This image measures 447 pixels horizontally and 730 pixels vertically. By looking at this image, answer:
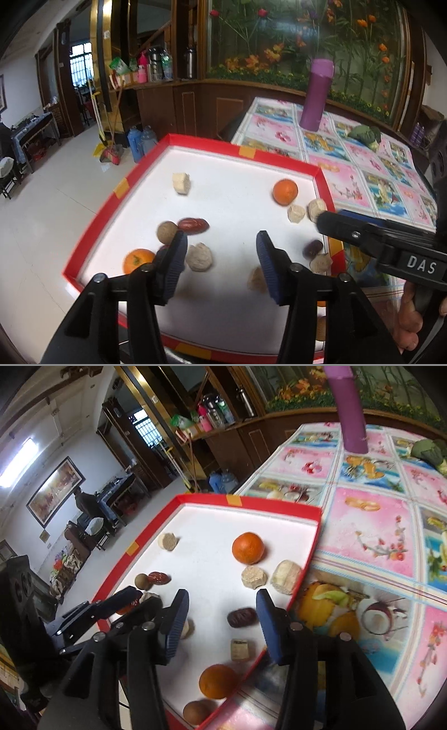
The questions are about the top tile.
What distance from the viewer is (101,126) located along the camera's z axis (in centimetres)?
166.0

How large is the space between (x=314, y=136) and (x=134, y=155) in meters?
1.569

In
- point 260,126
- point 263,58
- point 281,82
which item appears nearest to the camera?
point 260,126

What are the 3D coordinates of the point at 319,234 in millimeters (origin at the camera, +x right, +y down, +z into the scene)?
(122, 56, 184)

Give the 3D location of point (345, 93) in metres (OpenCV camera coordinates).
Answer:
(0.998, -0.772, 0.958)

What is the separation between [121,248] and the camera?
15.1 centimetres

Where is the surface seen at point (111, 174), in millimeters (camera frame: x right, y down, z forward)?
(-1088, -146, 1455)

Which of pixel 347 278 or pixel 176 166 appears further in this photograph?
pixel 176 166

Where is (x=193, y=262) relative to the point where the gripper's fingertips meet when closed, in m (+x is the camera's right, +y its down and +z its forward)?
(-0.023, 0.027, 0.005)

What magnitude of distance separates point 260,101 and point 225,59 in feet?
2.982

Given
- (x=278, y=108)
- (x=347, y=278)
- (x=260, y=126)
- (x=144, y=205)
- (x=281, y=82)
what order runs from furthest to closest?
1. (x=281, y=82)
2. (x=278, y=108)
3. (x=260, y=126)
4. (x=144, y=205)
5. (x=347, y=278)

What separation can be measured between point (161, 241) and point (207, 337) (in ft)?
0.322

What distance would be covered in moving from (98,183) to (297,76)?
1996 mm

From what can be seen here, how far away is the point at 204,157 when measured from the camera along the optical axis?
0.273 m

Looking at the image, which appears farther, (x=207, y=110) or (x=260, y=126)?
(x=207, y=110)

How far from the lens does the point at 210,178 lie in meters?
0.238

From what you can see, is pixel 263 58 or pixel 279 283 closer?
pixel 279 283

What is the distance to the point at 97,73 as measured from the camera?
124.2 cm

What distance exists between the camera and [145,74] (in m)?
1.240

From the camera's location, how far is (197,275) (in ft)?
0.466

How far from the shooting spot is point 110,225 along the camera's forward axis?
166 millimetres

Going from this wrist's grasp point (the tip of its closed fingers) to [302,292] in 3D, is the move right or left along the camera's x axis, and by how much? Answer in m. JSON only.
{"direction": "right", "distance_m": 0.034}

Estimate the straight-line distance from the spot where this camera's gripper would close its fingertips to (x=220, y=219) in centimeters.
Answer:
6.0

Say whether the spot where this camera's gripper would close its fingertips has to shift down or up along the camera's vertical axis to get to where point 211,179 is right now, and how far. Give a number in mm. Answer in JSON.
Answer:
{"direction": "up", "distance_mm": 48}

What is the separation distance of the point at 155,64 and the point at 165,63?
0.425ft

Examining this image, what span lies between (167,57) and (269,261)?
1740 millimetres

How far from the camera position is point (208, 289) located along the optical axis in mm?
133
